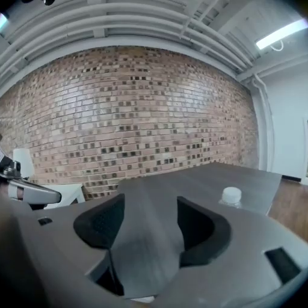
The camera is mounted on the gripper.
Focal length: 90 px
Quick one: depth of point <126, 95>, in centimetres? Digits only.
76.1
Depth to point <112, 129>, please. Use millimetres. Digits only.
759
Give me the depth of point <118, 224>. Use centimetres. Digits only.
6.9
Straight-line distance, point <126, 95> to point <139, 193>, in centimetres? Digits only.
87.0
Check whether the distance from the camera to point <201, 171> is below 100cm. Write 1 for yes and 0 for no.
1
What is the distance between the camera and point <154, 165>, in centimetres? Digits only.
88.9
